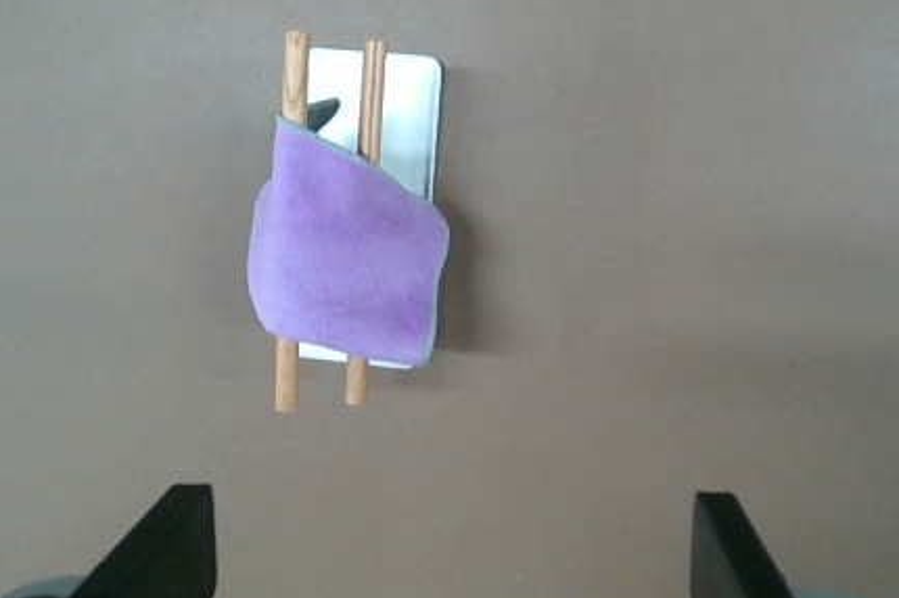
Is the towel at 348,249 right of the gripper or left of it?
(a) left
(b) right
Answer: a
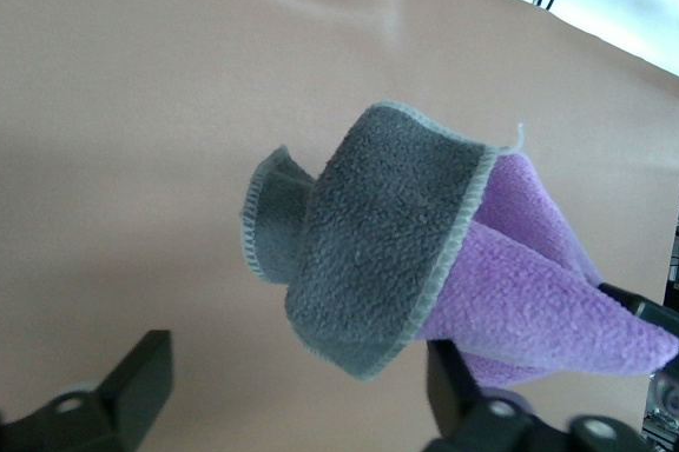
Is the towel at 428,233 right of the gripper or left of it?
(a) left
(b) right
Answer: b
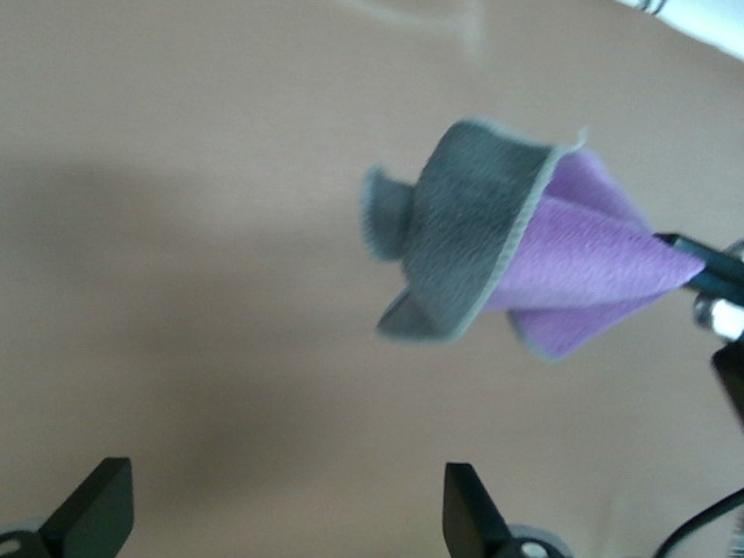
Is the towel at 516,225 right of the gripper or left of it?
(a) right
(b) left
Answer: a
